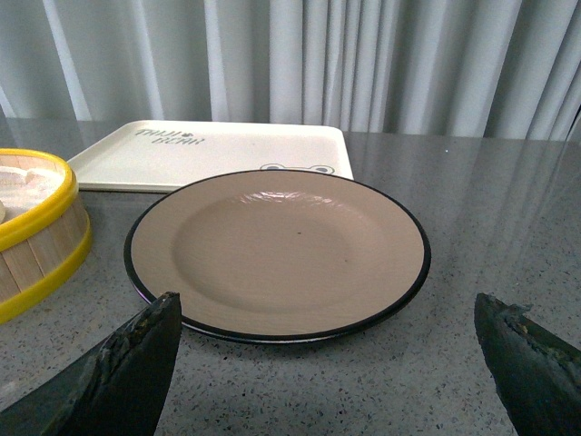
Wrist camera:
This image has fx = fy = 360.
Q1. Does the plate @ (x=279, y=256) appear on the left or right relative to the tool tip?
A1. left

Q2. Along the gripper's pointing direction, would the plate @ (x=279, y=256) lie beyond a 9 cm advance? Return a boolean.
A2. true

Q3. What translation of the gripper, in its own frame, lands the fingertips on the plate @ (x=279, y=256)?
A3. left by 1.8 cm; down by 10.5 cm; forward by 17.0 cm

